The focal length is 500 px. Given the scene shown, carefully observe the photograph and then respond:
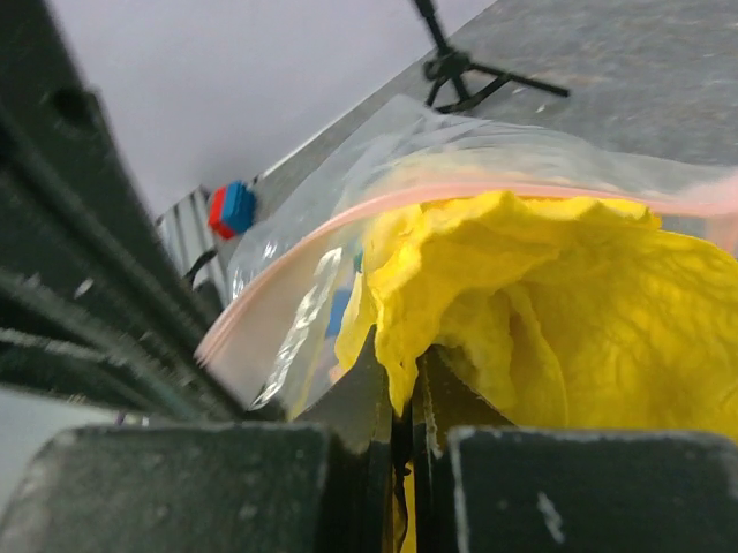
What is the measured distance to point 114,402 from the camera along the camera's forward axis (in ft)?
0.39

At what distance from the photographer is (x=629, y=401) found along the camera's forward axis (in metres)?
0.12

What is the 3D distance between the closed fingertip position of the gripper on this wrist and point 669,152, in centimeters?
35.0

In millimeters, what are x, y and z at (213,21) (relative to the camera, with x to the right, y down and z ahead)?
(-187, -311, 621)

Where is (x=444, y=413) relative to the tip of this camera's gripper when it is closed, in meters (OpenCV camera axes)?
(0.001, 0.005, -0.068)

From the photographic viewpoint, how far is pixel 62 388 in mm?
123

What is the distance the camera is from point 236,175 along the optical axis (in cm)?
75.6

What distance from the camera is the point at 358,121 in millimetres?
637

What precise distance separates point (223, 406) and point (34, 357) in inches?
1.96

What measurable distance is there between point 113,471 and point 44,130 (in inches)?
3.32

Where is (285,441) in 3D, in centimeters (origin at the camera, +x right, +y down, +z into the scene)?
(-0.6, 1.1, 3.4)

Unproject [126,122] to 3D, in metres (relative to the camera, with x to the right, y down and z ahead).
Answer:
(-0.307, -0.196, 0.659)

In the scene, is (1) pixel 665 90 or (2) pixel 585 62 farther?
(2) pixel 585 62

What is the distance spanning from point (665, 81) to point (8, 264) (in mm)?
502

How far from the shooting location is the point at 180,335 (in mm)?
106

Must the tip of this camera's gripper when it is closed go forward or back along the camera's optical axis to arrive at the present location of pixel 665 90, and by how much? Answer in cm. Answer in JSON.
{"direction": "forward", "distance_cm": 27.1}

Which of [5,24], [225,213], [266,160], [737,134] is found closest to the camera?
[5,24]

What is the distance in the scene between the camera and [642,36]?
0.47 m

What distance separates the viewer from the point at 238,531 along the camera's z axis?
3.1 centimetres

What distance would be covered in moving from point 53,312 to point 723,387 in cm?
14.4

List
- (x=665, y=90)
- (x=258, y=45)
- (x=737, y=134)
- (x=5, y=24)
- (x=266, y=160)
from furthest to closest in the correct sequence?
(x=266, y=160), (x=258, y=45), (x=665, y=90), (x=737, y=134), (x=5, y=24)

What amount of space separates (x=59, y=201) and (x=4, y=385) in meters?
0.06

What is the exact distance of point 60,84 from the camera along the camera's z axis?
0.320ft

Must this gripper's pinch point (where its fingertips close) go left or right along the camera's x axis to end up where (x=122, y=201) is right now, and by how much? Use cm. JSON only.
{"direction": "left", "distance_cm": 6.0}

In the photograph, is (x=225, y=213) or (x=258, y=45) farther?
(x=258, y=45)

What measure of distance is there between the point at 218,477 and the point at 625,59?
555 millimetres

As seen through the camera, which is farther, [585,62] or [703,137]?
[585,62]
